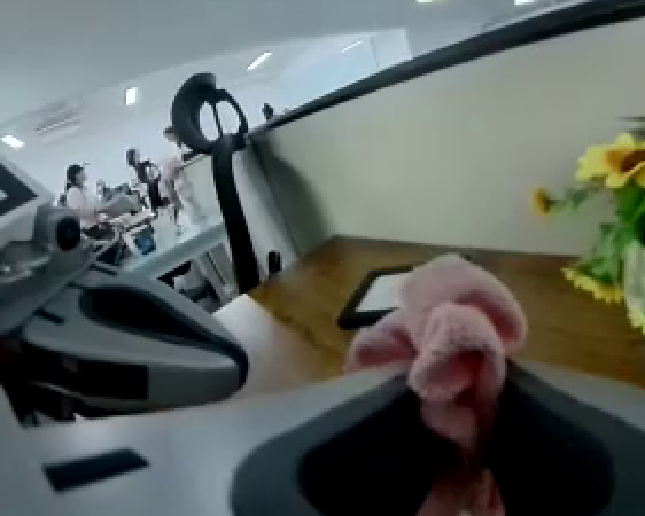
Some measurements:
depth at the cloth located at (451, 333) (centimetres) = 8.7
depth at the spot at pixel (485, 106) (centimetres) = 34.1
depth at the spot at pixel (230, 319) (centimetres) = 62.6
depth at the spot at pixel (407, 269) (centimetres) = 49.2
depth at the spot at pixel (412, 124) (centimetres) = 45.5
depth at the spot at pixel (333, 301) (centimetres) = 52.9
